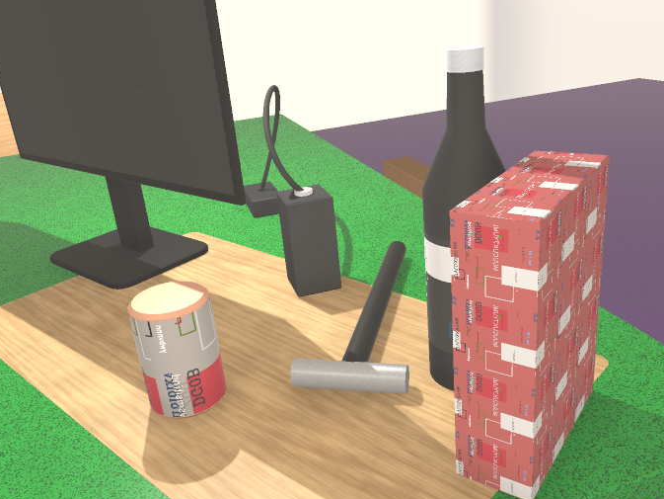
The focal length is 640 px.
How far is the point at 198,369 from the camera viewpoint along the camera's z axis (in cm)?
57.5

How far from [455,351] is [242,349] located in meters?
0.311

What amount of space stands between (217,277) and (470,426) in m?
0.500

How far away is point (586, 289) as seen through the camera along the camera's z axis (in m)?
0.496

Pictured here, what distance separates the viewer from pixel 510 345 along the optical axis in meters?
0.421

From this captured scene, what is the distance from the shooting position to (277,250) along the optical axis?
95.6 centimetres

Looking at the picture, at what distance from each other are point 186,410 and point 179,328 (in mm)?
84

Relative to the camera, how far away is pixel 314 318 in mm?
746

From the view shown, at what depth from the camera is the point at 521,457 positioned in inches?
17.68

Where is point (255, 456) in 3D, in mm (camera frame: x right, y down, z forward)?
(-65, 173, 533)

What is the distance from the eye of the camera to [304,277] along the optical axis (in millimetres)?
792

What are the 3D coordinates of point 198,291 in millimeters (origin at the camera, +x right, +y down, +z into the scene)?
(-122, 39, 583)

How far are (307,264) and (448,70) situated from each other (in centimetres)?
34.5

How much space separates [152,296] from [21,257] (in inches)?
22.35

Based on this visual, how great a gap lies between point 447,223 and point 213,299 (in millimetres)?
390

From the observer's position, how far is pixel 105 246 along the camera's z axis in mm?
1013

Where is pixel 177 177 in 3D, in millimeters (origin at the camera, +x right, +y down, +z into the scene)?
(-200, -93, 818)

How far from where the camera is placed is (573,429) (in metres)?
0.528
